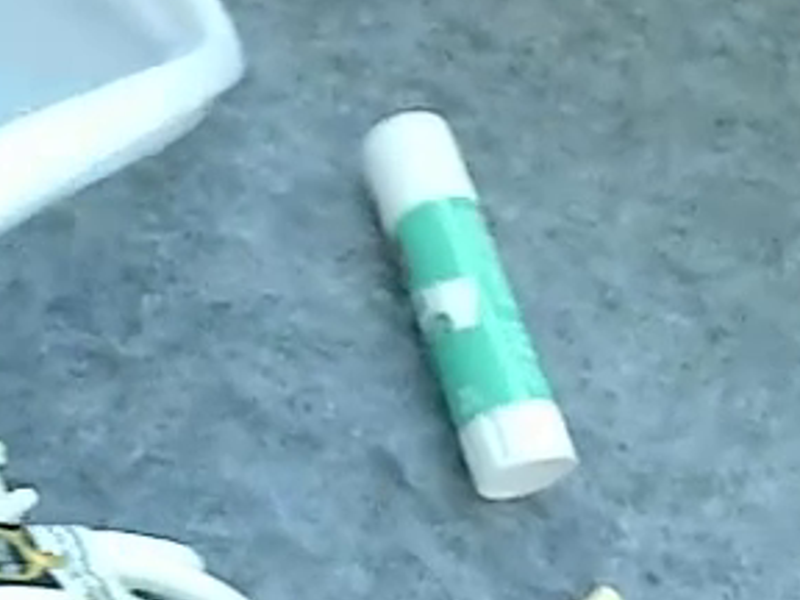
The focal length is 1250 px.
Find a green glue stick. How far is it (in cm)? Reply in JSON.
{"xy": [506, 418], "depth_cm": 24.3}
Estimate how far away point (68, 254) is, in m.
0.277
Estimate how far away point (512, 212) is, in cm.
28.3
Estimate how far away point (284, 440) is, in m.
0.261
